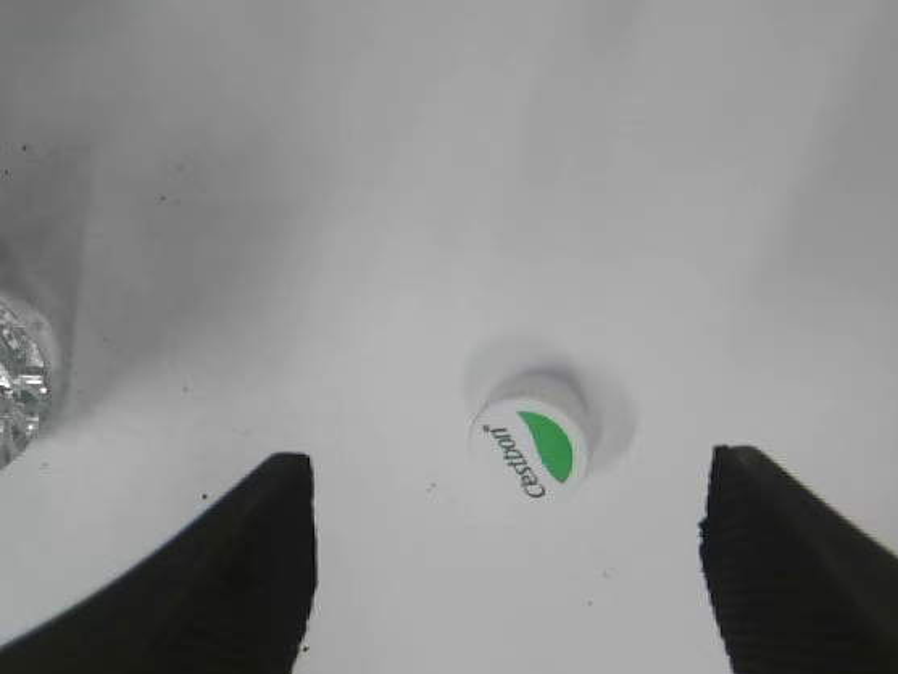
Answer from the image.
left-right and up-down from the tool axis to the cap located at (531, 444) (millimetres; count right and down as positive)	6, 38
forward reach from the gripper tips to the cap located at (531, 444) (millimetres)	80
